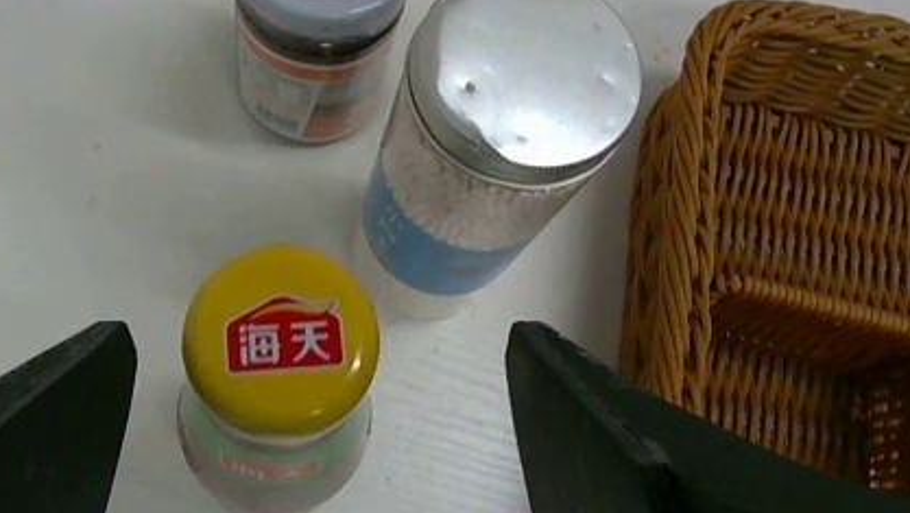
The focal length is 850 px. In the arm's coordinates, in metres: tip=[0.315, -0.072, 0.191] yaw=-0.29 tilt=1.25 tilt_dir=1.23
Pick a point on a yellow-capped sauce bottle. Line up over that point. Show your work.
Yellow-capped sauce bottle: at (278, 378)
Going straight down, the gripper lands at: (306, 370)
Gap right in the image ≈ -0.005 m
Gap up in the image ≈ -0.001 m
Image right, in the arm's axes = (cos(yaw), sin(yaw)) = (cos(-0.29), sin(-0.29)) = (0.958, -0.286)
Image up, in the arm's axes = (-sin(yaw), cos(yaw)) = (0.286, 0.958)
Move = gap right × image right + gap up × image up = -0.005 × (0.958, -0.286) + (-0.001) × (0.286, 0.958) = (-0.005, 0.000) m
Target = tip + move = (0.315, -0.072) + (-0.005, 0.000) = (0.310, -0.072) m
Distance to move = √((-0.005)² + 0.000²) = 0.005 m
Lined up before the move (within 0.02 m)? 0.005 < 0.02, so yes
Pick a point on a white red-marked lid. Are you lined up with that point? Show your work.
White red-marked lid: at (321, 3)
Going straight down, the gripper lands at: (306, 370)
Gap right in the image ≈ 0.009 m
Gap up in the image ≈ 0.134 m
Image right, in the arm's axes = (cos(yaw), sin(yaw)) = (cos(-0.29), sin(-0.29)) = (0.958, -0.286)
Image up, in the arm's axes = (-sin(yaw), cos(yaw)) = (0.286, 0.958)
Move = gap right × image right + gap up × image up = 0.009 × (0.958, -0.286) + 0.134 × (0.286, 0.958) = (0.047, 0.126) m
Target = tip + move = (0.315, -0.072) + (0.047, 0.126) = (0.362, 0.054) m
Distance to move = √(0.047² + 0.126²) = 0.134 m
Lined up (within 0.02 m)? 0.134 ≥ 0.02, so no
